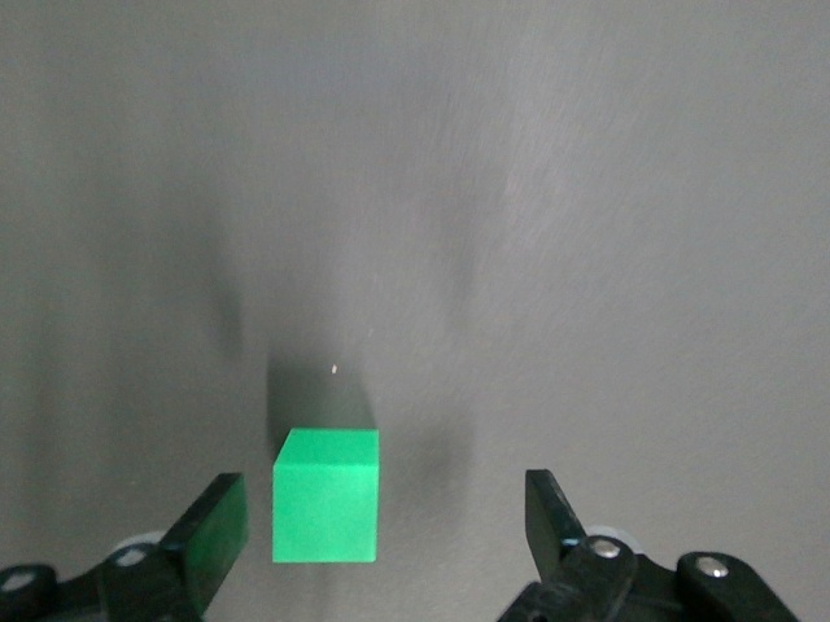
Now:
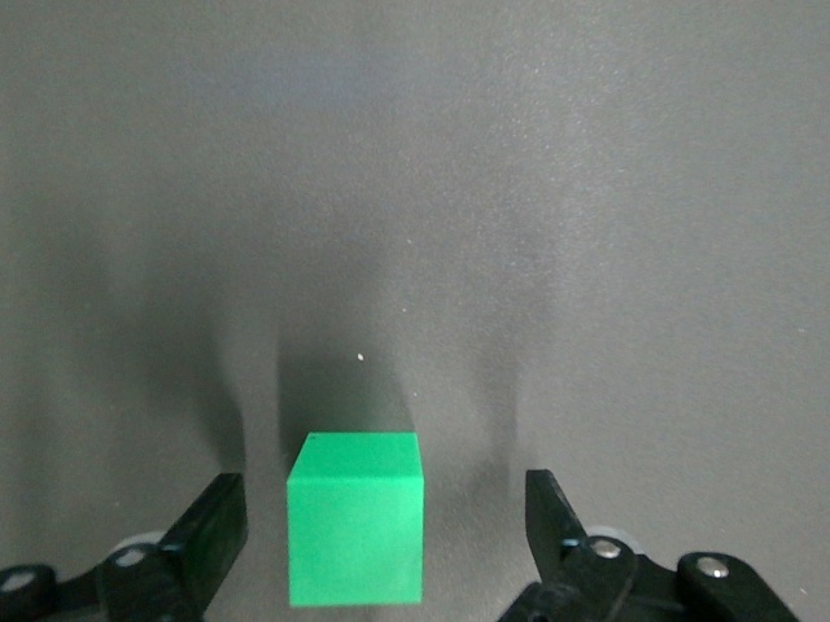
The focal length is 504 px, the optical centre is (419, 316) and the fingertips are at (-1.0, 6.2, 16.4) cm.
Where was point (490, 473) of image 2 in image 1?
[440, 464]
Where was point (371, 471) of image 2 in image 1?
[341, 460]
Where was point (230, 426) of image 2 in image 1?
[225, 424]
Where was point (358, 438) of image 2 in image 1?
[331, 434]
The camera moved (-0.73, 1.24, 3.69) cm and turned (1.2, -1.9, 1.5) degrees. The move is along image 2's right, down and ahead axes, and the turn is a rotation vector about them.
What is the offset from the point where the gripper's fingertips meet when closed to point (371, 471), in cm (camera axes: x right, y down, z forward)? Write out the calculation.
Same point in image 1: (341, 460)
Lens distortion: small
Corrected for the turn = (341, 460) rotated by (-1.2, 1.9, -1.5) degrees = (362, 473)
Disparity in x = 362 − 371 = -9 px, too small to triangulate
Estimated depth ≈ 12.9 cm
Right of the camera = (x − centre x) × depth / focal length = (371 − 419) × 12.9 / 504 = -1.2 cm
Down from the camera = (y − centre y) × depth / focal length = (471 − 316) × 12.9 / 504 = 4.0 cm
From the fingertips = (right, down, depth) − fingertips = (-1.2, 4.0, 12.9) − (-1.0, 6.2, 16.4) = (-0.2, -2.2, -3.5) cm
Between the fingers? no
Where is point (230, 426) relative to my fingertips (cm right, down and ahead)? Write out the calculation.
Same point in image 1: (225, 424)
Lens distortion: small
Corrected for the turn = (225, 424) rotated by (-1.2, 1.9, -1.5) degrees = (246, 439)
Disparity in x = 246 − 230 = 16 px
Pixels from centre = 246 − 419 = -173 px
Depth = (focal length × move right − pixels from centre × move ahead) / disparity = (504 × (-0.73) − (-173) × 3.69) / 16 = (-367.92 − (-638.37)) / 16 = 270.45 / 16 = 16.9 cm
Right of the camera = (x − centre x) × depth / focal length = (230 − 419) × 16.9 / 504 = -6.3 cm
Down from the camera = (y − centre y) × depth / focal length = (426 − 316) × 16.9 / 504 = 3.7 cm
From the fingertips = (right, down, depth) − fingertips = (-6.3, 3.7, 16.9) − (-1.0, 6.2, 16.4) = (-5.3, -2.5, 0.5) cm
Between the fingers? no
